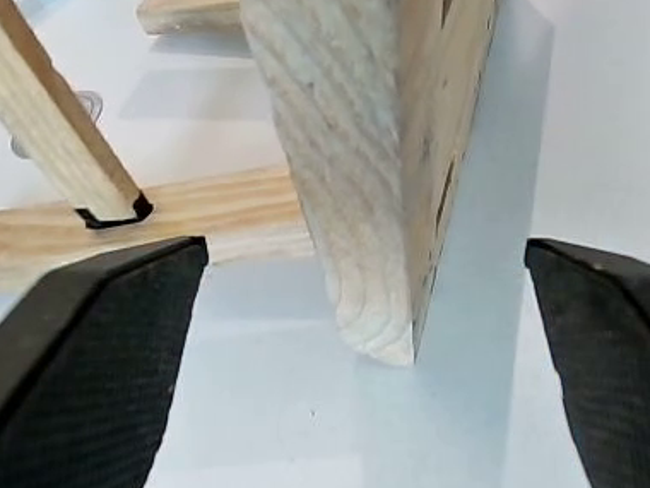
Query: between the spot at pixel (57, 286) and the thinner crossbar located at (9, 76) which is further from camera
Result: the thinner crossbar located at (9, 76)
